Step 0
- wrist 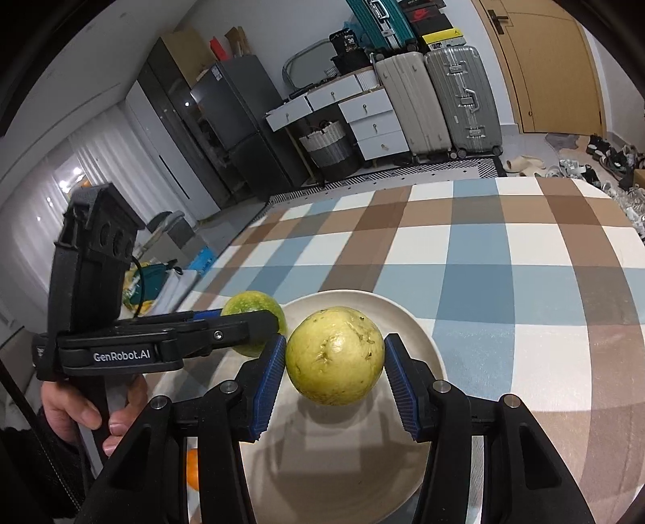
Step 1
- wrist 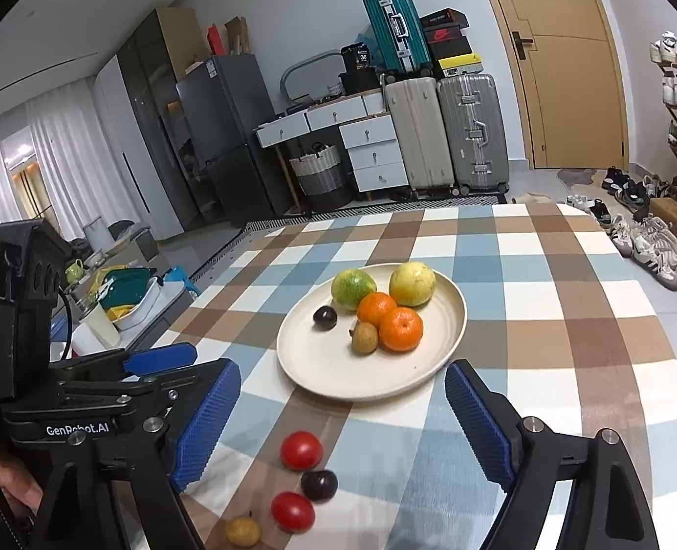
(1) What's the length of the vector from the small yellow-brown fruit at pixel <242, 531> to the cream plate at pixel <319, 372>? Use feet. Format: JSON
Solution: {"result_ft": 0.6}
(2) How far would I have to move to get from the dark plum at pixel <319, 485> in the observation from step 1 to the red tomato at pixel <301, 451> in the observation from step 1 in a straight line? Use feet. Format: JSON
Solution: {"result_ft": 0.1}
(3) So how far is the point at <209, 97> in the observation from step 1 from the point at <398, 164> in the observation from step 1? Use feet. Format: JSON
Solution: {"result_ft": 5.9}
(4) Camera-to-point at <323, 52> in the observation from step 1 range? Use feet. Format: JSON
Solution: {"result_ft": 7.2}
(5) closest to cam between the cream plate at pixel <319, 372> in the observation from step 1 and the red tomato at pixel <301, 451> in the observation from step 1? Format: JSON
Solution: {"result": "red tomato"}
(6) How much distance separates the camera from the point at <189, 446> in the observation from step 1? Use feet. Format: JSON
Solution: {"result_ft": 0.2}
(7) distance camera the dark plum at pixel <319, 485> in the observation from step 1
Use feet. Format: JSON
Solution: {"result_ft": 0.6}
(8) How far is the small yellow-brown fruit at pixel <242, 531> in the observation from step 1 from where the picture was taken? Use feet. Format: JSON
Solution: {"result_ft": 0.5}
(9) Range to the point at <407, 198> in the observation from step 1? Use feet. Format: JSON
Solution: {"result_ft": 7.2}
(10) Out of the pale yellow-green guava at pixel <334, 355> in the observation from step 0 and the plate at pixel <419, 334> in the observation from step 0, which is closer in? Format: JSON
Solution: {"result": "pale yellow-green guava"}
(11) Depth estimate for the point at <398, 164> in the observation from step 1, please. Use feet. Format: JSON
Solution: {"result_ft": 6.8}
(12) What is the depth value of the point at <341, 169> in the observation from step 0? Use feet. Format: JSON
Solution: {"result_ft": 6.9}
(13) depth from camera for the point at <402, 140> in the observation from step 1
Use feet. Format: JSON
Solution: {"result_ft": 6.4}
